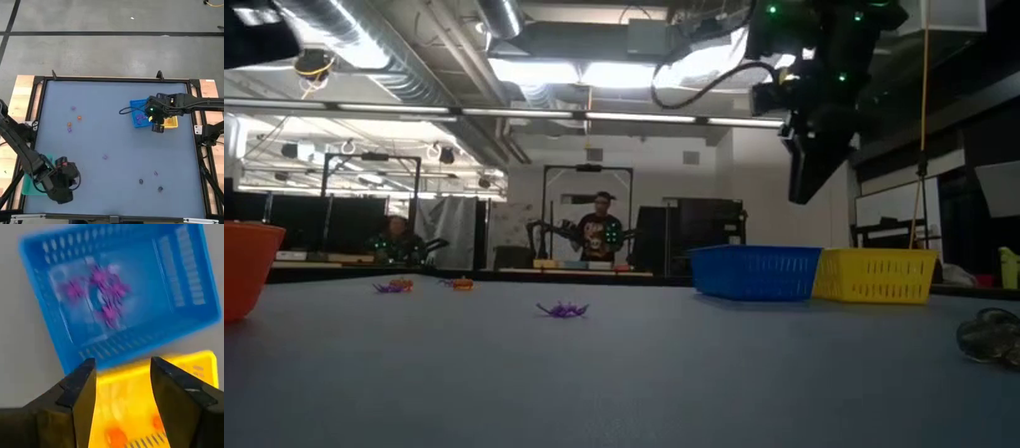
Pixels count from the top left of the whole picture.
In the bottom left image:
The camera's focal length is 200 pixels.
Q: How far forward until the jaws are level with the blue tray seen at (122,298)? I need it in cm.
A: 12.1 cm more.
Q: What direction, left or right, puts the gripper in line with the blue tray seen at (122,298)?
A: Right, no doubt.
